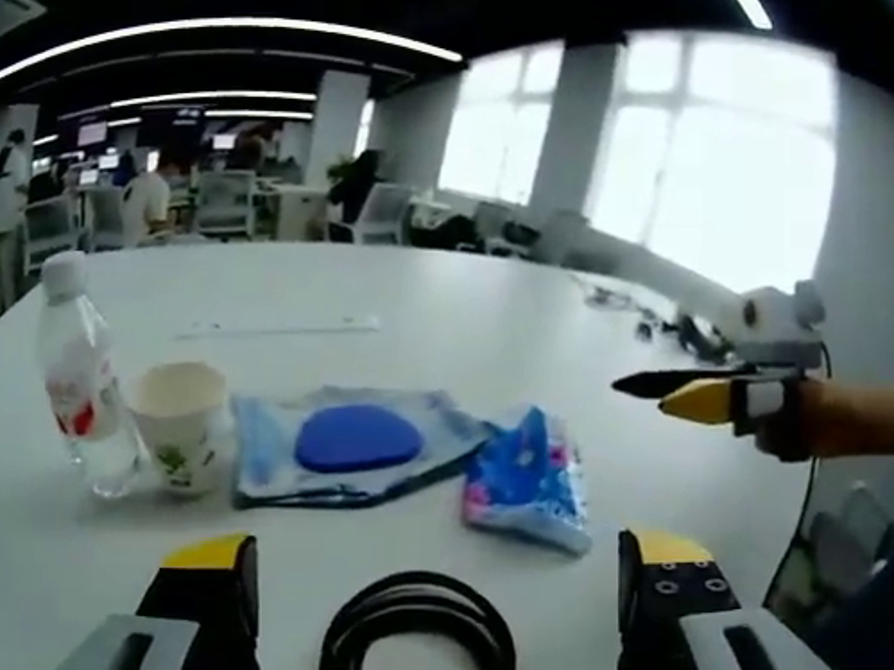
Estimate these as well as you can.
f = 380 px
Rotating the image by a half turn, which half holds the paper cup, right or left?
A: left
B: right
-> B
If the blue disc tows the paper cup behind it, which way is the pair heading in the image, left or right?
A: right
B: left
-> A
Moving straight from the camera at a steady speed, which of the blue disc or the paper cup would be reached later?
A: the paper cup
B: the blue disc
-> B
To touch the paper cup, would the camera have to travel farther than the blue wipes packet at <525, 477> is from it?
A: yes
B: no
-> B
